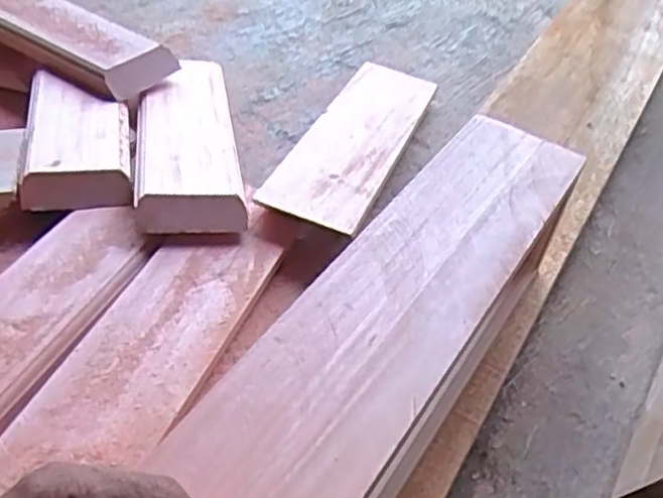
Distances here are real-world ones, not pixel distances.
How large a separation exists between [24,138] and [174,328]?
30.3 cm

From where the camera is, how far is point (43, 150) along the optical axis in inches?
29.25

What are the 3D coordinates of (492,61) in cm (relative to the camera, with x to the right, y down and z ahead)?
(25.5, -29.7, 111.5)

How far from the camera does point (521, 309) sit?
67.9 centimetres

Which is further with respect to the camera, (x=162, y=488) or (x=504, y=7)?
(x=504, y=7)

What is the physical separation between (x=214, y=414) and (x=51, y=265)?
1.088 ft

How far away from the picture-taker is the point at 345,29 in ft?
3.780

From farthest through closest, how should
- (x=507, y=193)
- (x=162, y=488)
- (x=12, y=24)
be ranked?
1. (x=12, y=24)
2. (x=507, y=193)
3. (x=162, y=488)

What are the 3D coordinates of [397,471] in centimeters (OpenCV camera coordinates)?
(4.9, 16.5, 52.3)

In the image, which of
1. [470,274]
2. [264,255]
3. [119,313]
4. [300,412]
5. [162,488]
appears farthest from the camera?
[264,255]

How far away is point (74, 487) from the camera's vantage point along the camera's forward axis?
0.279 metres

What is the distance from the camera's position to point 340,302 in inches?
18.80

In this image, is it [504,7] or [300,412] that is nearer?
[300,412]

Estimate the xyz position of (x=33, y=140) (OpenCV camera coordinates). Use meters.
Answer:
(-0.322, -0.117, 0.759)

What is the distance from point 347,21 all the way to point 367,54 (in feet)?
0.384

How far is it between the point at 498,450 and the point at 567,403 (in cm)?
9.2

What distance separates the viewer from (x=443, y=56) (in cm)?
111.8

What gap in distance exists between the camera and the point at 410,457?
0.540 m

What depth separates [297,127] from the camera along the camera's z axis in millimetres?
931

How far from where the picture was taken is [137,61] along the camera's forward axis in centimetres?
86.3

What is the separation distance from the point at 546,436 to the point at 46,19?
0.781m

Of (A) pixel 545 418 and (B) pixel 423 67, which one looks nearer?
(A) pixel 545 418

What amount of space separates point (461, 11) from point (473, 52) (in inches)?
6.01
